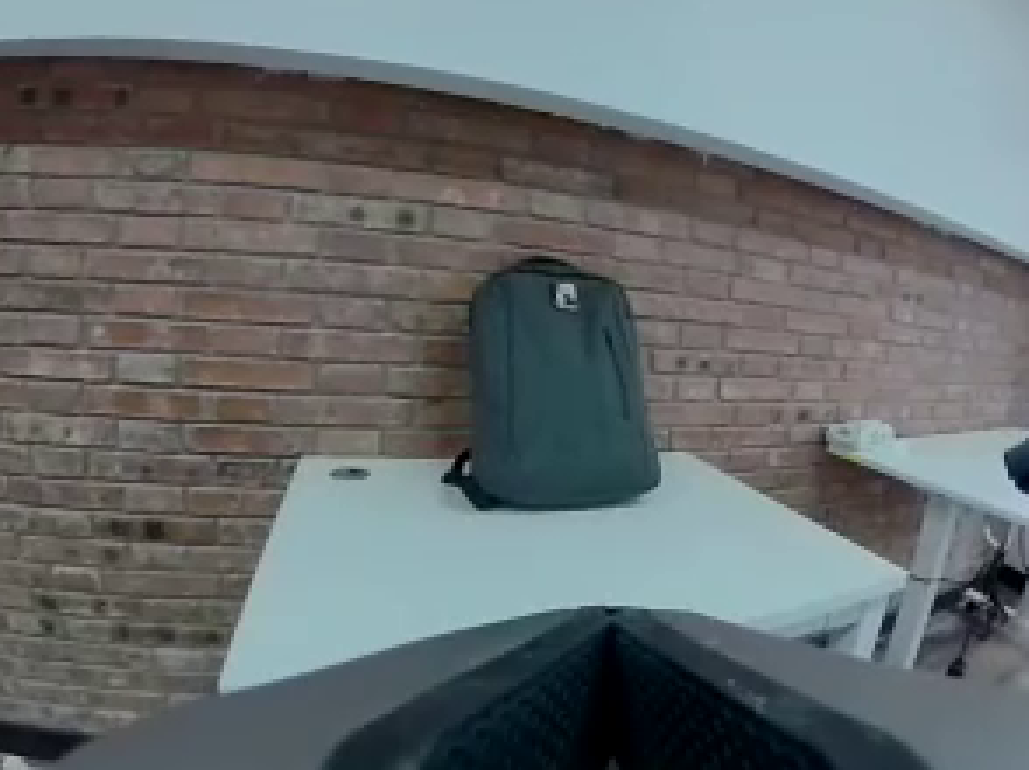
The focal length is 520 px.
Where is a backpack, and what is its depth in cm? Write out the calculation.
Position in the image: (561, 421)
Edges: (474, 381), (642, 381)
Apparent size = 642 − 474 = 168 px
Physical size ≈ 26.5 cm
Distance = focal length × physical size ÷ apparent size = 520 × 26.5 ÷ 168 = 82.0 cm
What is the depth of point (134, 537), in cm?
75.3
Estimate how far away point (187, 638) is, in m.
0.805
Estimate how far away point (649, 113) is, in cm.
88.1
